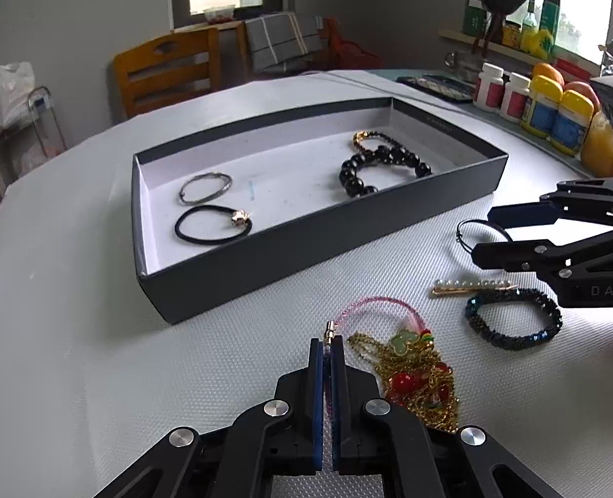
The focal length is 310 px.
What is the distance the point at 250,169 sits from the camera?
27.1cm

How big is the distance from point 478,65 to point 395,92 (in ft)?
1.32

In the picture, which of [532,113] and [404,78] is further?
[404,78]

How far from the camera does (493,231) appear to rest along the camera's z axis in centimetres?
20.8

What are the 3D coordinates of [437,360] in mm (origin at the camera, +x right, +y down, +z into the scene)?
(58, 49, 120)

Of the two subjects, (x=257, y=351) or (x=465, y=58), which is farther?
(x=465, y=58)

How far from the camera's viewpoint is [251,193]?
0.795ft

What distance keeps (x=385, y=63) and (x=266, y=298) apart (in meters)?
1.33

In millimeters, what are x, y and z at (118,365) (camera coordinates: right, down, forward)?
(-107, 62, 138)

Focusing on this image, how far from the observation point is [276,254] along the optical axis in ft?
0.53

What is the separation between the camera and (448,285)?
166 mm

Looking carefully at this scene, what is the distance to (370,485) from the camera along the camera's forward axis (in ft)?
0.31

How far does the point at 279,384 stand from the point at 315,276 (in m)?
0.09

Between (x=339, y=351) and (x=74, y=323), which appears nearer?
(x=339, y=351)

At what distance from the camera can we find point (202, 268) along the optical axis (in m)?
0.14

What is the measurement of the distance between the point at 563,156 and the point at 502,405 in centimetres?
45.5

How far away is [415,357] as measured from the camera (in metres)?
0.13

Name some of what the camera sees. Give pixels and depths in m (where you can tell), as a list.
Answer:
- silver ring bracelet [205, 187]
- pearl hair clip [474, 287]: 0.165 m
- pink cord bracelet [372, 304]
- black hair tie [212, 225]
- dark blue bead bracelet [514, 318]
- silver bangle [468, 233]
